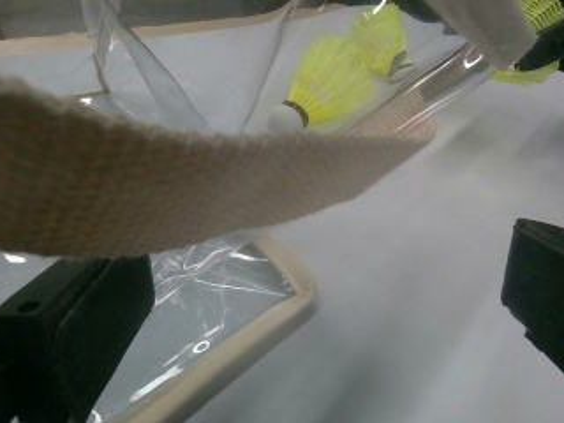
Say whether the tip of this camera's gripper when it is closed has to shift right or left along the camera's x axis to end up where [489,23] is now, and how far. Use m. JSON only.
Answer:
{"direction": "right", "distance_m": 0.033}

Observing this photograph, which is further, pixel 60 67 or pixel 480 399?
pixel 60 67

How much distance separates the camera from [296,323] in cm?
17.2

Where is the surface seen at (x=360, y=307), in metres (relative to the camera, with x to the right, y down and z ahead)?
(0.038, 0.046, 0.183)

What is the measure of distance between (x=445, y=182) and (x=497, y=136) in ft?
0.351

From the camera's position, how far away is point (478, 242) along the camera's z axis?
0.750 feet

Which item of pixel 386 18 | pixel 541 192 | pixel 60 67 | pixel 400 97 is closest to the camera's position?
pixel 400 97

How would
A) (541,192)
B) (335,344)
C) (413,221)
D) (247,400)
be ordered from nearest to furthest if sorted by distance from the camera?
(247,400) < (335,344) < (413,221) < (541,192)

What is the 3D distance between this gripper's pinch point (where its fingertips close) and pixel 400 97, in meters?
0.054

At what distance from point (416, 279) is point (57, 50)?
1.193 feet

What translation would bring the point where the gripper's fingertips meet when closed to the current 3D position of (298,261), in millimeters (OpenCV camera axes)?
(-3, 19, 86)

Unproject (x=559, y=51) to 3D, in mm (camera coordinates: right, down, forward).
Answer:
(193, -111, 260)

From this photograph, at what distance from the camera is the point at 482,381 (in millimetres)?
163

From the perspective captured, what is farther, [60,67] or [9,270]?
[60,67]

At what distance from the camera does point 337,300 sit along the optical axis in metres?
0.185

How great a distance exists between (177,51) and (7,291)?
291mm

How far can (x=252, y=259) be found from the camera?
18.9 centimetres

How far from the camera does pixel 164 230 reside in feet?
0.157

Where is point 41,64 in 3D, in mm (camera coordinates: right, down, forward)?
(-205, -126, 328)

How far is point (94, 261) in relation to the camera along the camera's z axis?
7.0cm

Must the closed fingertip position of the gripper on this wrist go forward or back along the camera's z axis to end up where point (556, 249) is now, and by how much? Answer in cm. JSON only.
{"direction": "back", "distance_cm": 4.0}

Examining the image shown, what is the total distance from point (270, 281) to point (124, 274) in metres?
0.110

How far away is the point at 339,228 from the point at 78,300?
6.79 inches

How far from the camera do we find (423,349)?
17.1 cm

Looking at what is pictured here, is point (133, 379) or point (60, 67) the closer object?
point (133, 379)

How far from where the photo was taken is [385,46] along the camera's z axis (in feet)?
1.268
